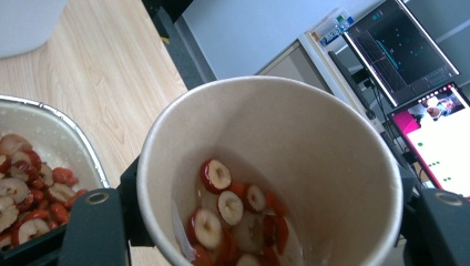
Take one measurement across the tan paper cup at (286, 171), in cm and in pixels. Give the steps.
Actual size ≈ 7.4 cm
Edge pixels: (138, 171), (397, 171)
Size in the image = 397 - 138 = 259 px
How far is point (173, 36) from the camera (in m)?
1.737
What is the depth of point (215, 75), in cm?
172.2
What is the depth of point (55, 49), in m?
0.335
